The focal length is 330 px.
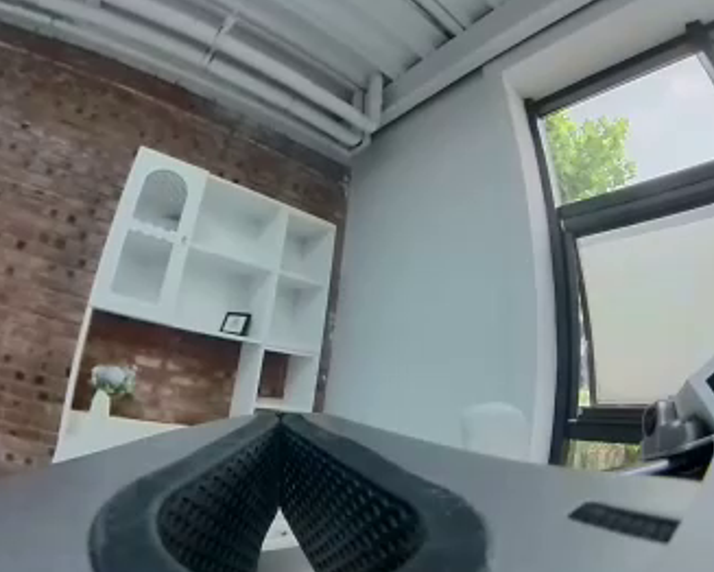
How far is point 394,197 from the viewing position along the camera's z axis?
189.3 centimetres

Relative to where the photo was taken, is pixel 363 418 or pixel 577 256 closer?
pixel 577 256

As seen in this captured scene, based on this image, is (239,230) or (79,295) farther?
(239,230)

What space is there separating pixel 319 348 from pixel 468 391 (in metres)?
0.664

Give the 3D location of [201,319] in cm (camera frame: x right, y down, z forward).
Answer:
(-68.8, 16.6, 137.1)

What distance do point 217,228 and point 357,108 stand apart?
48.10 inches

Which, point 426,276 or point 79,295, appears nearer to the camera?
point 79,295

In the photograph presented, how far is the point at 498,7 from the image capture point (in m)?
1.340

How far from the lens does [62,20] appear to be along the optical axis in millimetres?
845

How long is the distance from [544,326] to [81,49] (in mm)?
2492

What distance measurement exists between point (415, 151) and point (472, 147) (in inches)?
14.63

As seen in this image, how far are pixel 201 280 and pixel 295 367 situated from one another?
2.021 ft

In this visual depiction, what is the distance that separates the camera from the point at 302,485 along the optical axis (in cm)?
9.6

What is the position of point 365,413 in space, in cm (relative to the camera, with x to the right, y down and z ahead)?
(6.0, 65.9, 169.0)

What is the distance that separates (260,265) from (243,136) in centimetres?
87.7

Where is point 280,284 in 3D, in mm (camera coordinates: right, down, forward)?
(-376, -2, 1608)

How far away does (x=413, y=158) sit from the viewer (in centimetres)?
184.1

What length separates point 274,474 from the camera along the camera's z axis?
10.2 centimetres

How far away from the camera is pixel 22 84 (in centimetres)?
84.8

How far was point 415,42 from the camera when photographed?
5.313ft

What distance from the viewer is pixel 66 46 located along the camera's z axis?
98.4 centimetres
